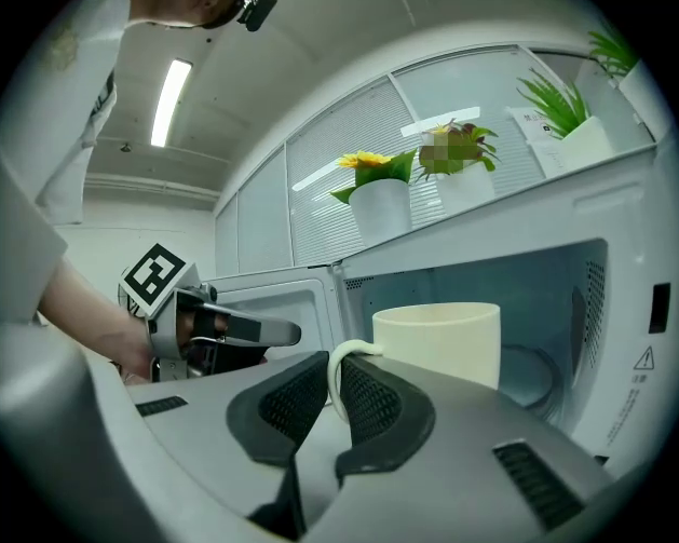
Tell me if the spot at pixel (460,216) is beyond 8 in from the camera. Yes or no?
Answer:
no
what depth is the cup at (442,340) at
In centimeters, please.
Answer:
~7.2 cm
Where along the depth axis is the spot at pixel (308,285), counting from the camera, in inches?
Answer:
~9.9 in
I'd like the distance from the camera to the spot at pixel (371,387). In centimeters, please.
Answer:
~6.9 cm
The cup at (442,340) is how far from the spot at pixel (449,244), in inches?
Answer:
~2.7 in
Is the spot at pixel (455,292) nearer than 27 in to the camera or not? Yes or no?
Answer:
yes
